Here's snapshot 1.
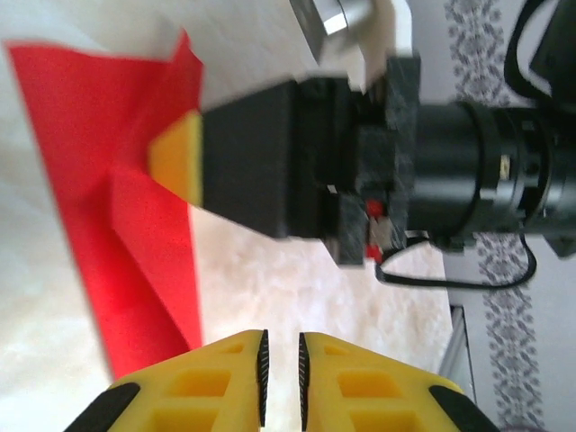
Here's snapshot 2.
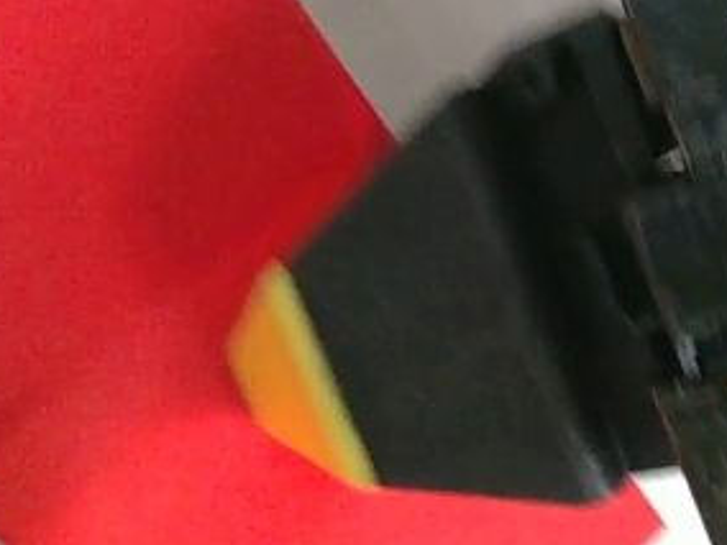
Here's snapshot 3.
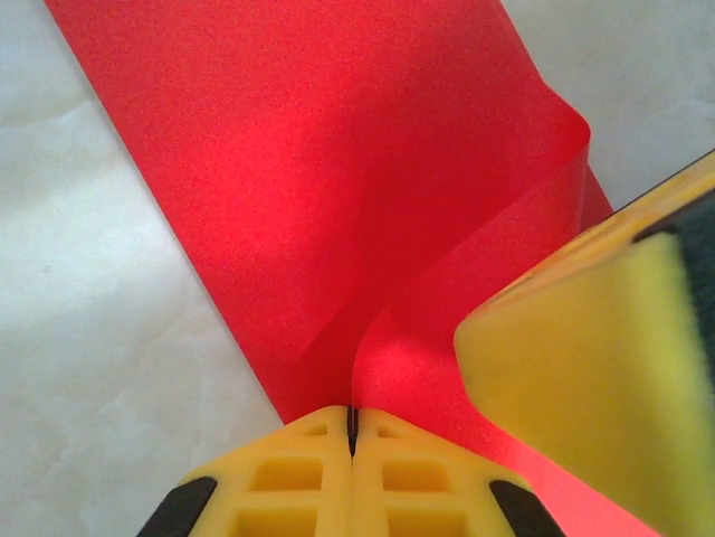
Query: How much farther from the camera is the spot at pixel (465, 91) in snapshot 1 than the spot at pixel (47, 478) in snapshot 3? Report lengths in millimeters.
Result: 460 mm
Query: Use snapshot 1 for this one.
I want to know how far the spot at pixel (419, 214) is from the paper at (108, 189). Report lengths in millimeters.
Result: 123 mm
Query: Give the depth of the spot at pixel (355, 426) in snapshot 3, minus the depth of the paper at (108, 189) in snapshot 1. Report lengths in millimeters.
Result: -60 mm
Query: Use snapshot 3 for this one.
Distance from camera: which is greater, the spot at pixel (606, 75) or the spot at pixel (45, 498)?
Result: The spot at pixel (606, 75)
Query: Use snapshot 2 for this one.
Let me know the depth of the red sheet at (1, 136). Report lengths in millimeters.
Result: 182 mm
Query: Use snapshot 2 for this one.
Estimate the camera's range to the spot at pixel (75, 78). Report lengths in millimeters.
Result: 188 mm
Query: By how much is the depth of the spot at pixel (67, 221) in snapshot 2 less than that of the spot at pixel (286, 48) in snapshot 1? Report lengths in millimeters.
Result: 69 mm
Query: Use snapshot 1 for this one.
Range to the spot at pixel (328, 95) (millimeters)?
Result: 132 mm
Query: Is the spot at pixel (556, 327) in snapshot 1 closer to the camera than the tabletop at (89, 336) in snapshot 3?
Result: No
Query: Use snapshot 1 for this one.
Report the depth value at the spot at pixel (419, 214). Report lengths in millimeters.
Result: 135 mm
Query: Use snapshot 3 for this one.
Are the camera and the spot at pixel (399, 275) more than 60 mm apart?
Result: Yes
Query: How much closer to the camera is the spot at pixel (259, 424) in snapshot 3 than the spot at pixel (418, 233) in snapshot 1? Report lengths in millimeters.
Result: 54 mm
